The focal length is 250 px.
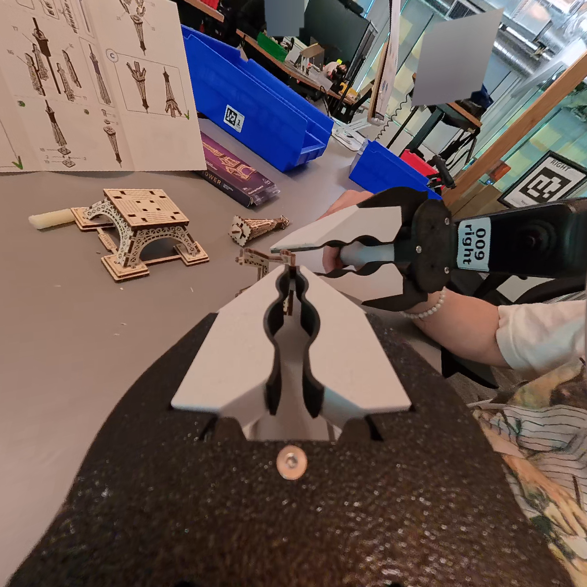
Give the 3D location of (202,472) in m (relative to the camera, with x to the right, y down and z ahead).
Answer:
(-0.018, 0.035, 0.048)

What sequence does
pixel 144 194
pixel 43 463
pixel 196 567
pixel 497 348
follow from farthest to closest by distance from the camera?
pixel 497 348 → pixel 144 194 → pixel 43 463 → pixel 196 567

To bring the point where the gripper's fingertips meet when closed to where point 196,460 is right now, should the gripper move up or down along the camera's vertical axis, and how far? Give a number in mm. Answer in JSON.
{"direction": "down", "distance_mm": 48}

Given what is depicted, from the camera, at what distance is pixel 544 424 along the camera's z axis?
0.825ft

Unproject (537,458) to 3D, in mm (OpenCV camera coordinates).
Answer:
(236, 159, 238)

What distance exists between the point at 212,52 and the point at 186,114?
22.4 cm

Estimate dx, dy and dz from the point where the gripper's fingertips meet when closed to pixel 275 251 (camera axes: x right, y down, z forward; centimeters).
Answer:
(-1.1, -1.1, -0.2)

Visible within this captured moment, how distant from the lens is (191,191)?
0.313 meters

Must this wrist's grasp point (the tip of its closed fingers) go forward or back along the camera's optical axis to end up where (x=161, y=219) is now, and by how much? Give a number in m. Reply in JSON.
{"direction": "forward", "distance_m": 0.049}

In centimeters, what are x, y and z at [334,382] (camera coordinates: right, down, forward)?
(1.2, 2.5, 7.0)

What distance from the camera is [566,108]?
15.806 feet

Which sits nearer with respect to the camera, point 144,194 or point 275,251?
point 275,251

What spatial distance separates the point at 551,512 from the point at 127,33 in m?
0.582

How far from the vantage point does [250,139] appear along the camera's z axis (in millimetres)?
485

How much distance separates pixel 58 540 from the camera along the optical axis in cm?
4.3

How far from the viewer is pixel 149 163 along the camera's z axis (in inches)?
11.45

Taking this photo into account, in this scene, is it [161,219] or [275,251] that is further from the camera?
[161,219]

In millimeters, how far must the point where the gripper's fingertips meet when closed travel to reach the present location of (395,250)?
99

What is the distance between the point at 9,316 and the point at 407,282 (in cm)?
26.2

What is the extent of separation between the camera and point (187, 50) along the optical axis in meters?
0.435

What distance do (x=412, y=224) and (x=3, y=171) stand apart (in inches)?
12.99

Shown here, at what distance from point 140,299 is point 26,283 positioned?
6.4cm

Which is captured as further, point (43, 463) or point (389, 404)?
point (43, 463)

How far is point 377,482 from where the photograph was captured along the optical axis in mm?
47

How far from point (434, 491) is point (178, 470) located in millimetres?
49

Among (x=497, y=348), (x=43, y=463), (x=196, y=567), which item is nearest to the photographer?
(x=196, y=567)

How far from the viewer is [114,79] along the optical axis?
0.246 m
